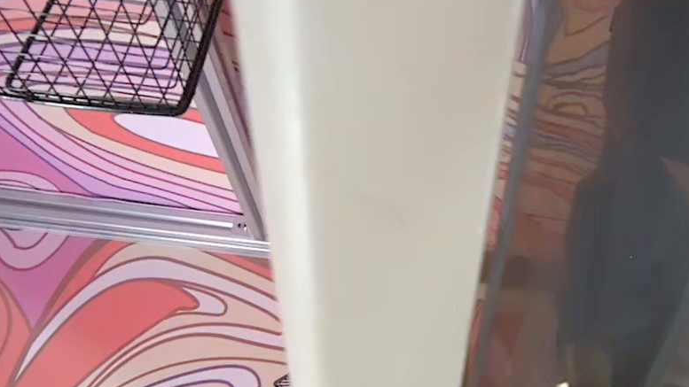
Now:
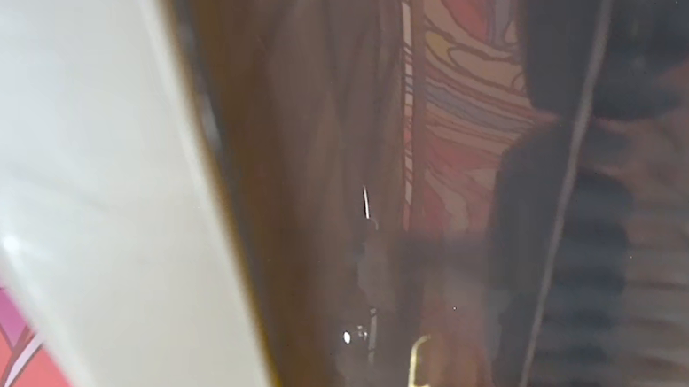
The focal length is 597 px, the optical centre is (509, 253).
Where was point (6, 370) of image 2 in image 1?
[24, 350]
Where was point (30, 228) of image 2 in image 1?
[330, 227]
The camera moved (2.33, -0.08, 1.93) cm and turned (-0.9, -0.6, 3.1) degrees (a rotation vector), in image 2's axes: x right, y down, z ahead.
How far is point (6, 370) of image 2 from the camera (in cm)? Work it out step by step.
Match in image 1: (24, 350)
Lens distortion: small, but non-square pixels can throw off triangulation
Depth by eye ≈ 65.2 cm
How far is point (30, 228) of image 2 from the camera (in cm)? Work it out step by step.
Match in image 1: (330, 227)
Lens distortion: small
Corrected for the turn = (330, 227) rotated by (0.9, 0.6, -3.1) degrees = (335, 227)
Parallax in x = 335 − 30 = 305 px
Pixels from centre = 335 − 509 = -174 px
Depth = (focal length × move right − pixels from centre × move ahead) ÷ parallax = (597 × 2.33 − (-174) × 1.93) ÷ 305 = (1391.01 − (-335.82)) ÷ 305 = 1726.83 ÷ 305 = 5.7 cm
